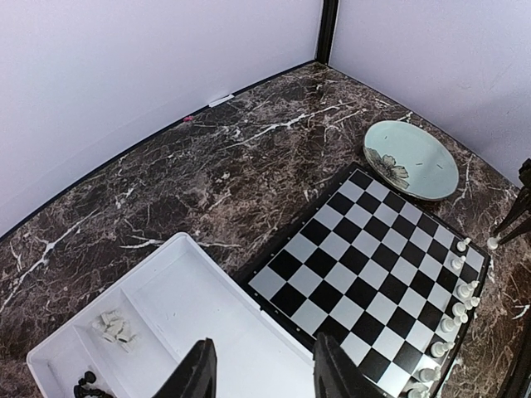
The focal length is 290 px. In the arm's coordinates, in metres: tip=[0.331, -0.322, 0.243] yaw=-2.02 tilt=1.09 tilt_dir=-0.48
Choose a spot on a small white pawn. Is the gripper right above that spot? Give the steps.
Small white pawn: pixel (461, 245)
Going straight down, the gripper lands at: (256, 379)
Gap right in the image: about 0.304 m
Gap up in the image: about 0.145 m
Image right, in the arm's axes = (cos(yaw), sin(yaw)) = (cos(-2.02), sin(-2.02)) = (-0.434, -0.901)
Image up, in the arm's axes = (-sin(yaw), cos(yaw)) = (0.901, -0.434)
Move = gap right * image right + gap up * image up = 0.304 * (-0.434, -0.901) + 0.145 * (0.901, -0.434) = (-0.001, -0.337) m
Target = tip + move = (0.331, -0.322) + (-0.001, -0.337) = (0.330, -0.659) m
Distance to move = sqrt((-0.001)^2 + (-0.337)^2) = 0.337 m
Lined up (within 0.02 m)? 0.337 >= 0.02, so no
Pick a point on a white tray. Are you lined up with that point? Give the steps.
White tray: pixel (177, 300)
Going straight down, the gripper lands at: (256, 379)
Gap right in the image: about -0.094 m
Gap up in the image: about 0.092 m
Image right, in the arm's axes = (cos(yaw), sin(yaw)) = (cos(-2.02), sin(-2.02)) = (-0.434, -0.901)
Image up, in the arm's axes = (-sin(yaw), cos(yaw)) = (0.901, -0.434)
Move = gap right * image right + gap up * image up = -0.094 * (-0.434, -0.901) + 0.092 * (0.901, -0.434) = (0.124, 0.045) m
Target = tip + move = (0.331, -0.322) + (0.124, 0.045) = (0.455, -0.277) m
Distance to move = sqrt(0.124^2 + 0.045^2) = 0.132 m
Lined up (within 0.02 m)? 0.132 >= 0.02, so no
